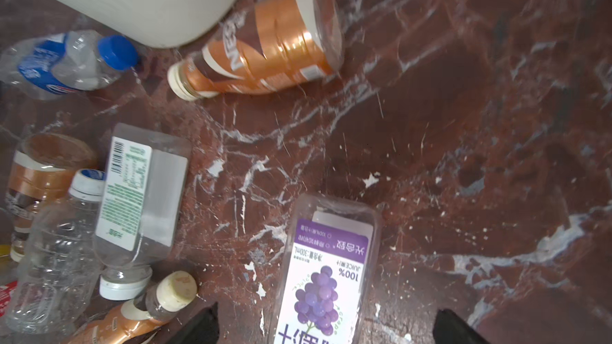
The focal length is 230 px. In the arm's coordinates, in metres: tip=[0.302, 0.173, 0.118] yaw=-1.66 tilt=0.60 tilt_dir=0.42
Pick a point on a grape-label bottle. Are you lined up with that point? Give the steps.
Grape-label bottle: at (323, 293)
Spot straight below the gripper: (351, 270)
Error right in the image ~ -0.021 m
Error up in the image ~ -0.017 m
Image right, in the arm's axes = (cos(yaw), sin(yaw)) = (cos(-1.66), sin(-1.66)) = (-0.089, -0.996)
Image up, in the arm's axes = (-sin(yaw), cos(yaw)) = (0.996, -0.089)
Move = error right * image right + error up * image up = -0.021 * (-0.089, -0.996) + (-0.017) * (0.996, -0.089) = (-0.015, 0.022) m
Goal = tip + move = (0.302, 0.173) + (-0.015, 0.022) = (0.287, 0.195) m
Distance to move = sqrt((-0.015)**2 + 0.022**2) = 0.027 m
Lined up (within 0.02 m)? 0.027 >= 0.02, so no
